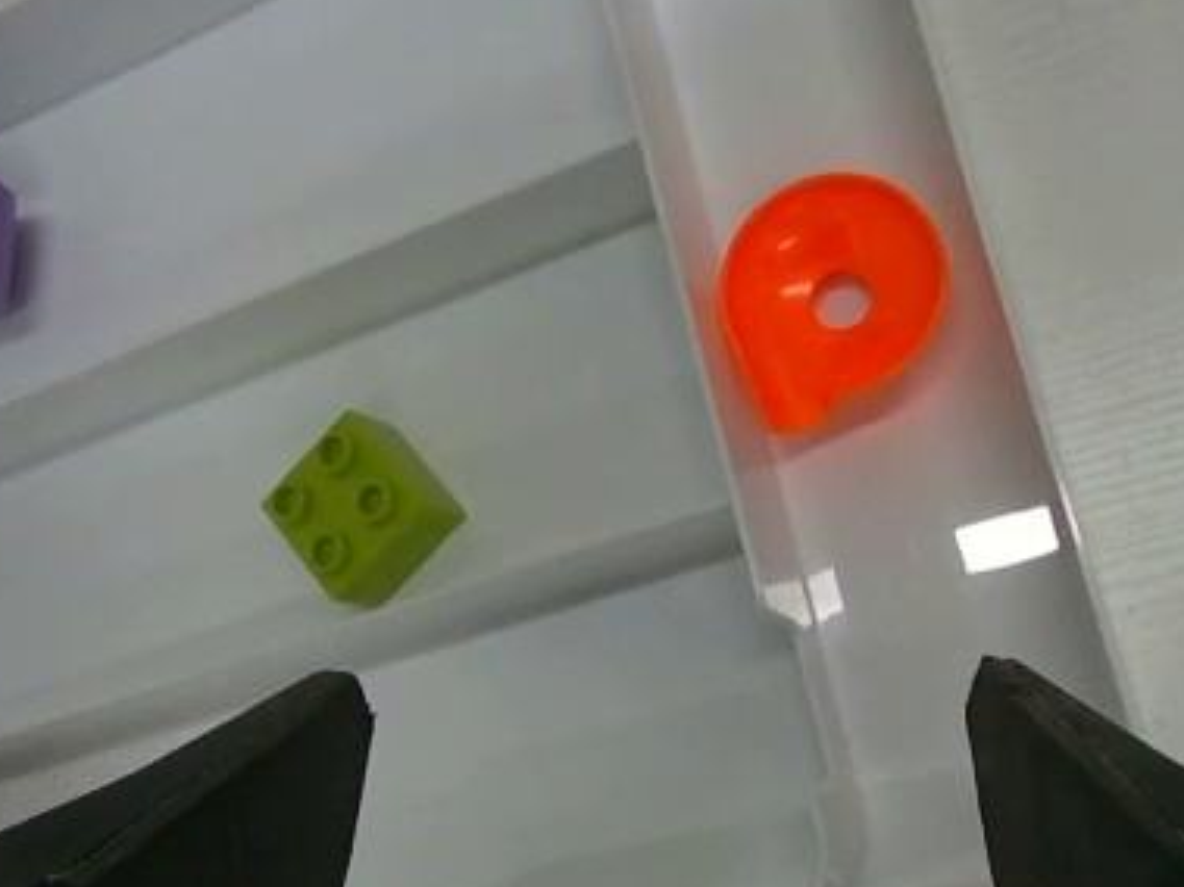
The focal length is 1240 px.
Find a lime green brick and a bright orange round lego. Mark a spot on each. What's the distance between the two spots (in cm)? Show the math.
Lime green brick: at (360, 507), depth ≈ 27.3 cm
Bright orange round lego: at (845, 229), depth ≈ 25.4 cm
Offset in the image plane ≈ 11.9 cm
Depth offset = 27.3 - 25.4 = 1.9 cm
Distance = √(offset in the image plane² + depth offset²) = √(11.9² + 1.9²) = 12.1 cm
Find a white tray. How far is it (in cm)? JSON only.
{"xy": [351, 142], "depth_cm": 31.4}
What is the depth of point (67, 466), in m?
0.329
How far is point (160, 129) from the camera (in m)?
0.335
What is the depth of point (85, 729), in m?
0.308
